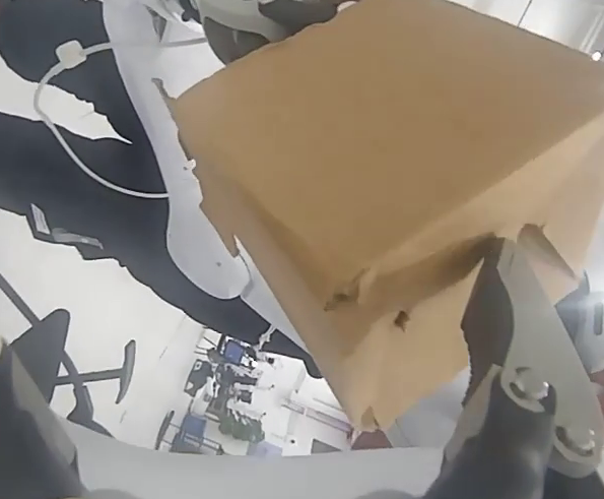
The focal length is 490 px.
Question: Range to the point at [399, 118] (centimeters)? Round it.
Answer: 12 centimeters

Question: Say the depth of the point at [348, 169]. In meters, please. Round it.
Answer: 0.11 meters

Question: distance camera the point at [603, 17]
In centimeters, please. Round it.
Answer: 676 centimeters

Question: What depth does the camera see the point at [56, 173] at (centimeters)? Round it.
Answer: 82 centimeters

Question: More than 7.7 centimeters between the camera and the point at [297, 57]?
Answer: yes

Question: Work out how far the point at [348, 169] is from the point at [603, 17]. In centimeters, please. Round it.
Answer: 847 centimeters

